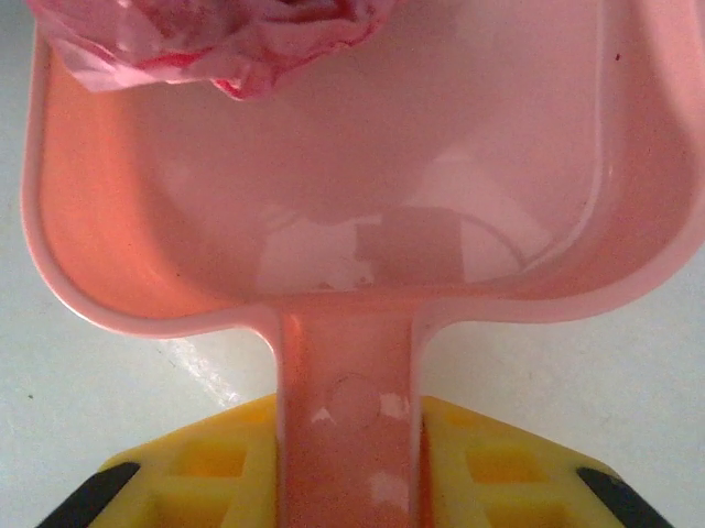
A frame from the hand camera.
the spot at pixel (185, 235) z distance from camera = 0.117 metres
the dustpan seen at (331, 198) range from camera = 0.115 metres
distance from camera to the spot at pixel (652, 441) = 0.103 metres
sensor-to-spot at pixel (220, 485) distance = 0.063 metres
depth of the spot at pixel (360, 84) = 0.115 metres
